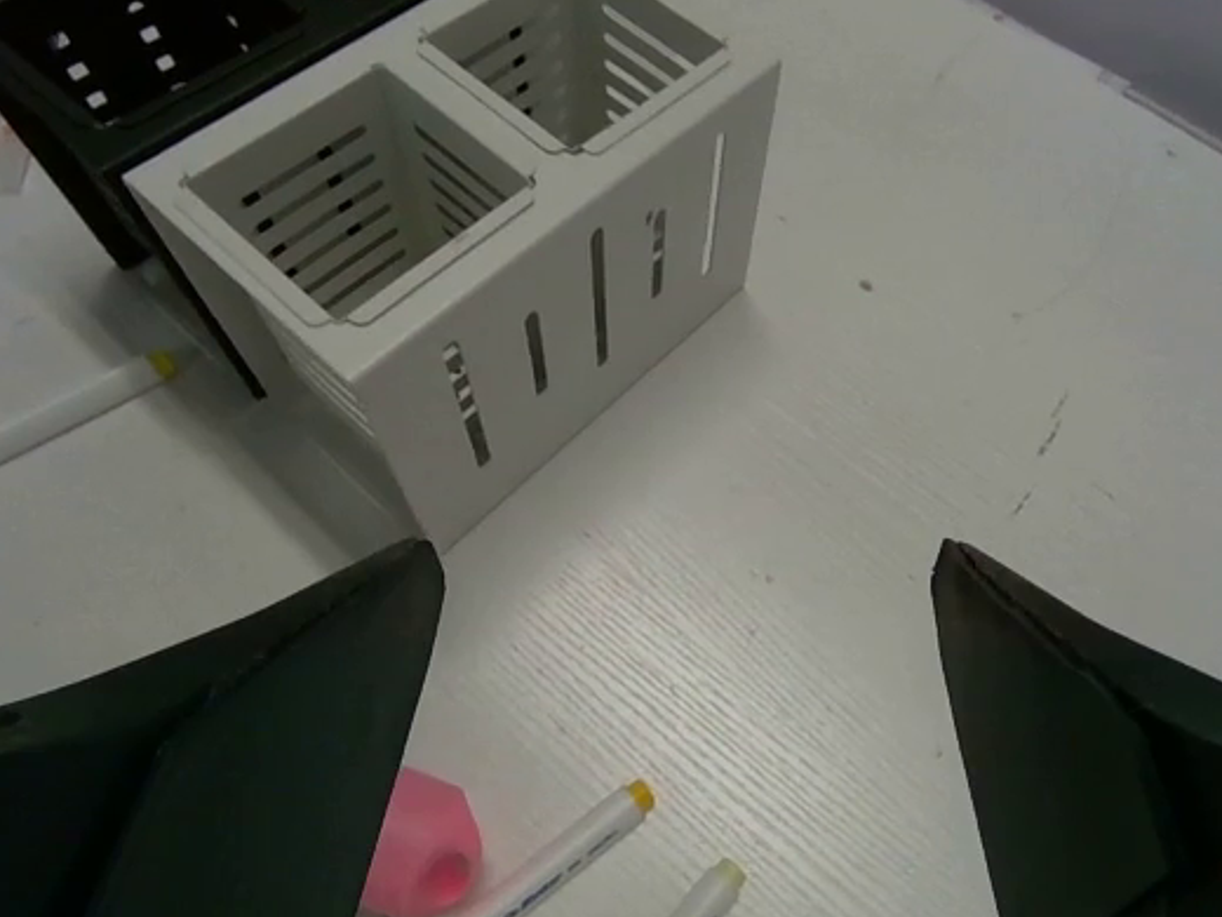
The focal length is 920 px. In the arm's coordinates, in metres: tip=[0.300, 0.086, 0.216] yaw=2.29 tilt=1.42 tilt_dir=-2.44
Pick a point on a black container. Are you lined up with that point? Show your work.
Black container: pixel (116, 43)
Where the gripper would land if it went straight down: (658, 799)
Gap right in the image: about -0.215 m
Gap up in the image: about 0.246 m
Image right, in the arm's axes = (cos(yaw), sin(yaw)) = (cos(2.29), sin(2.29)) = (-0.659, 0.752)
Image up, in the arm's axes = (-sin(yaw), cos(yaw)) = (-0.752, -0.659)
Move = gap right * image right + gap up * image up = -0.215 * (-0.659, 0.752) + 0.246 * (-0.752, -0.659) = (-0.043, -0.324) m
Goal = tip + move = (0.300, 0.086) + (-0.043, -0.324) = (0.257, -0.238) m
Distance to move = sqrt((-0.043)^2 + (-0.324)^2) = 0.327 m
Lined up (within 0.02 m)? 0.327 >= 0.02, so no
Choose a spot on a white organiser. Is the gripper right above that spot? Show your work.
White organiser: pixel (532, 191)
Where the gripper would land if it went straight down: (658, 799)
Gap right in the image: about -0.048 m
Gap up in the image: about 0.154 m
Image right, in the arm's axes = (cos(yaw), sin(yaw)) = (cos(2.29), sin(2.29)) = (-0.659, 0.752)
Image up, in the arm's axes = (-sin(yaw), cos(yaw)) = (-0.752, -0.659)
Move = gap right * image right + gap up * image up = -0.048 * (-0.659, 0.752) + 0.154 * (-0.752, -0.659) = (-0.084, -0.138) m
Goal = tip + move = (0.300, 0.086) + (-0.084, -0.138) = (0.216, -0.052) m
Distance to move = sqrt((-0.084)^2 + (-0.138)^2) = 0.162 m
Lined up (within 0.02 m)? 0.162 >= 0.02, so no
